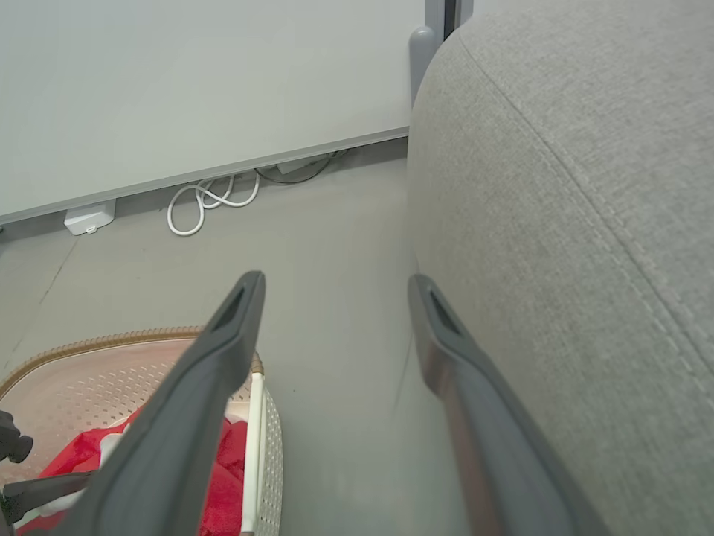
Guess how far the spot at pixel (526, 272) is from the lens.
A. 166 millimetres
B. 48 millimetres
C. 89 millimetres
A
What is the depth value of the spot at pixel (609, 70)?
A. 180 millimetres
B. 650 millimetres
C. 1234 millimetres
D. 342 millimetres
A
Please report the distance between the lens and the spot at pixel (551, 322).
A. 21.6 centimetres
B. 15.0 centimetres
B
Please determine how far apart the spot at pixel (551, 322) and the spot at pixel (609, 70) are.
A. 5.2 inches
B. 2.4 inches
A
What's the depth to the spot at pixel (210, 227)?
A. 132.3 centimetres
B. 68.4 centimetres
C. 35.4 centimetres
B
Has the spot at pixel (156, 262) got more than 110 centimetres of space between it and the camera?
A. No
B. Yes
A
